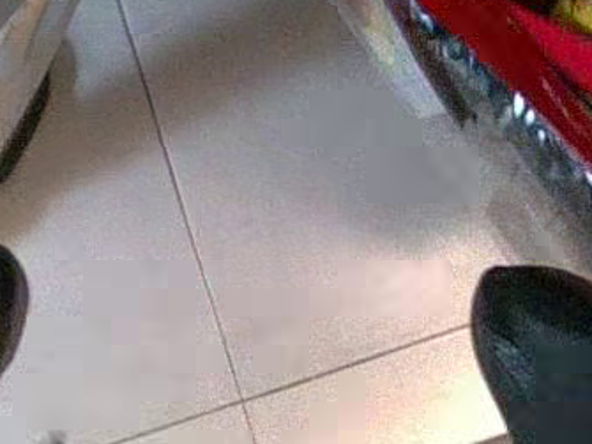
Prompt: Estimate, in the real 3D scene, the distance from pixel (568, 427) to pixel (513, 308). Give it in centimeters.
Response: 1.7 cm

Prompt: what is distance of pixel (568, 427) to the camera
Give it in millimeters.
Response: 83 mm

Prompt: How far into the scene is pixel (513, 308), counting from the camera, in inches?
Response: 3.7 in

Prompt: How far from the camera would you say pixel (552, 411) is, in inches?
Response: 3.4 in

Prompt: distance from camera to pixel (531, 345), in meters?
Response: 0.090 m

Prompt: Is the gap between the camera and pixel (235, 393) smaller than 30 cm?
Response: No

